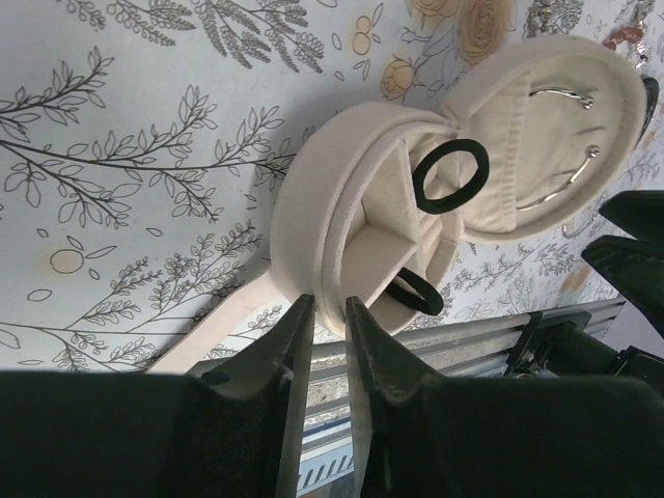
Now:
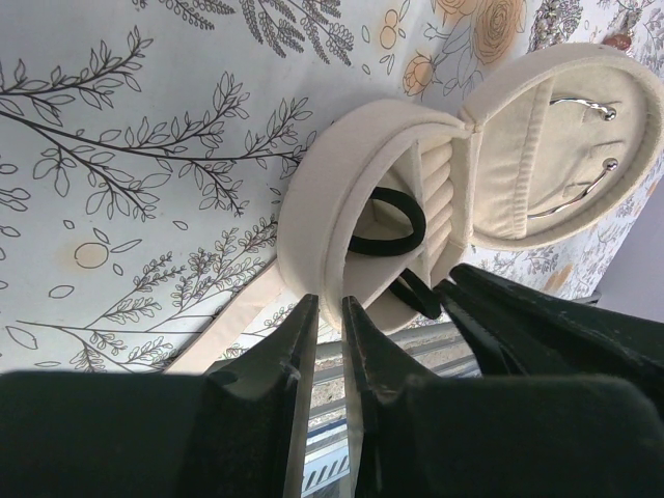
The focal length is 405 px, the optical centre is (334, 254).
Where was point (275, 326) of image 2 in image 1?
[261, 327]
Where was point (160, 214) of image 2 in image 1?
[132, 221]
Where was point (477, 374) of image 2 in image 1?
[488, 375]
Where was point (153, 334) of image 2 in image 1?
[133, 335]
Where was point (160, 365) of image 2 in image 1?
[143, 364]
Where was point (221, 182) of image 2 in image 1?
[193, 190]
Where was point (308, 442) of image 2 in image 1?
[303, 441]
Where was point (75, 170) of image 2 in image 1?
[45, 183]
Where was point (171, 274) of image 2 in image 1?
[148, 278]
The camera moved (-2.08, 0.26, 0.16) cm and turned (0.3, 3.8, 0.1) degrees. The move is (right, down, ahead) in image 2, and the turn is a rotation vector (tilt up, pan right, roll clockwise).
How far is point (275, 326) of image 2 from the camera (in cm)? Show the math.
Match in image 1: (261, 327)
Lens distortion: small
Without the rotation = (261, 327) rotated by (-0.3, -3.8, -0.1) degrees = (233, 330)
Parallax in x = 233 - 275 = -42 px
Pixels from centre = 233 - 334 = -101 px
Depth = (focal length * move right - pixels from centre * move ahead) / parallax = (405 * (-2.08) - (-101) * 0.16) / (-42) = (-842.4 - (-16.16)) / (-42) = -826.24 / (-42) = 19.7 cm
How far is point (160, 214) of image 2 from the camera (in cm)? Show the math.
Match in image 1: (132, 221)
Lens distortion: small
Without the rotation = (132, 221) rotated by (-0.3, -3.8, -0.1) degrees = (97, 222)
Parallax in x = 97 - 160 = -63 px
Pixels from centre = 97 - 334 = -237 px
Depth = (focal length * move right - pixels from centre * move ahead) / parallax = (405 * (-2.08) - (-237) * 0.16) / (-63) = (-842.4 - (-37.92)) / (-63) = -804.48 / (-63) = 12.8 cm
